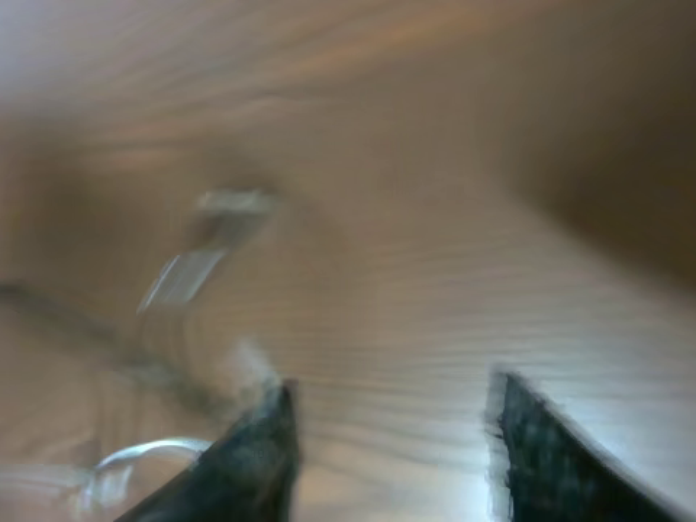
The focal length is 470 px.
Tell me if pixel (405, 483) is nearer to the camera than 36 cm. Yep.
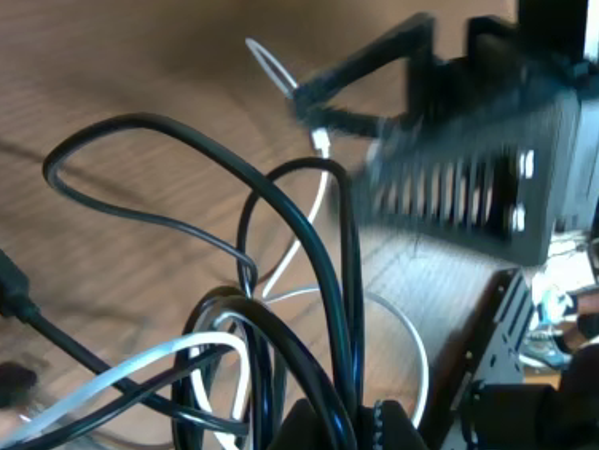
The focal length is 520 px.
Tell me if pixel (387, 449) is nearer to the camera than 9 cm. Yep.
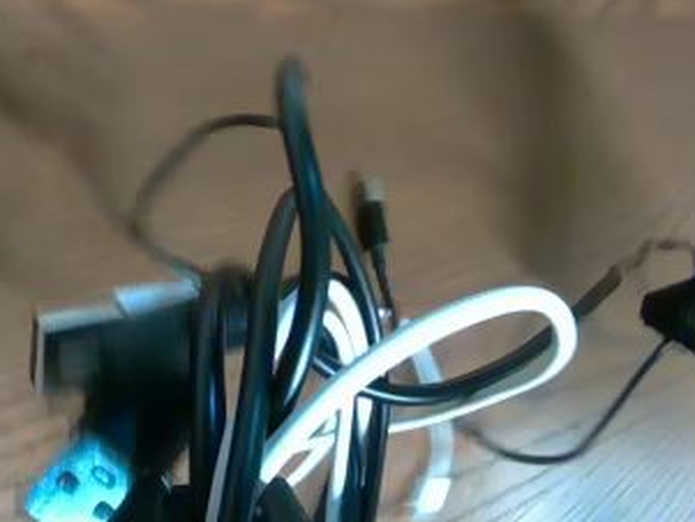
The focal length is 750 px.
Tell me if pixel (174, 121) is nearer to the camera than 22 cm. Nope.
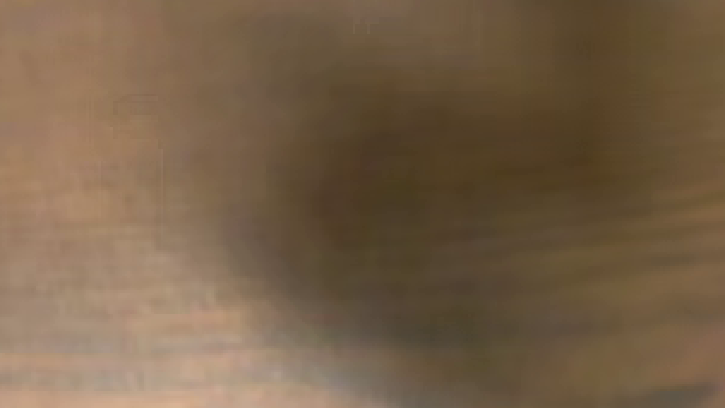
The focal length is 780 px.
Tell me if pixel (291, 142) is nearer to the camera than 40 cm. Yep.
